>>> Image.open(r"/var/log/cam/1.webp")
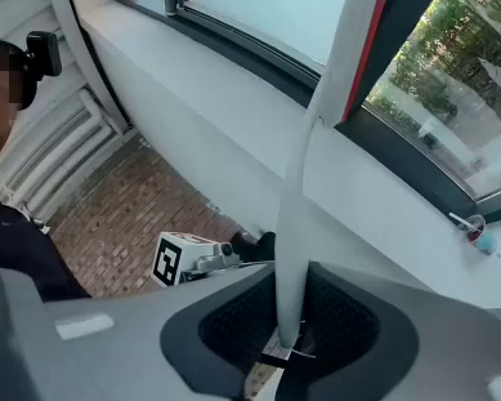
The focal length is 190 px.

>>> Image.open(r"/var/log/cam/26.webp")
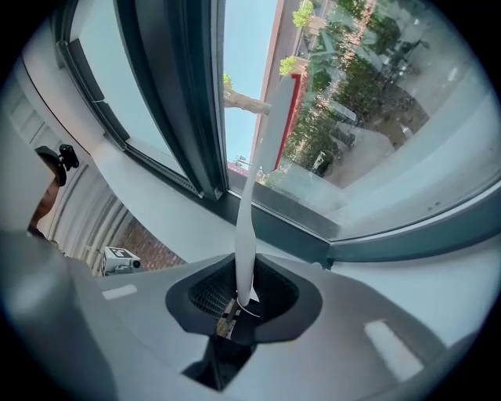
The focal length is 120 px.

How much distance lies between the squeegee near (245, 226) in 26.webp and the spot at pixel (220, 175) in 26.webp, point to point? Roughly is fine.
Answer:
Approximately 14 inches
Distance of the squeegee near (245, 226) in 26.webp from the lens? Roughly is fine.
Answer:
Approximately 4 inches
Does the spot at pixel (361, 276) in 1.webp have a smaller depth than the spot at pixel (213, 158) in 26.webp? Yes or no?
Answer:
Yes
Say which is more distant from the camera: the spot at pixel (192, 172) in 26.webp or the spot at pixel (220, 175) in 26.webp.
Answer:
The spot at pixel (220, 175) in 26.webp
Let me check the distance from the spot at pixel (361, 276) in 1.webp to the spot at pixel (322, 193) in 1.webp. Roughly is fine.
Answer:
Approximately 15 inches
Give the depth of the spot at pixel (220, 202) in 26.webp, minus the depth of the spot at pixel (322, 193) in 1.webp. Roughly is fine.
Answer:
3 inches
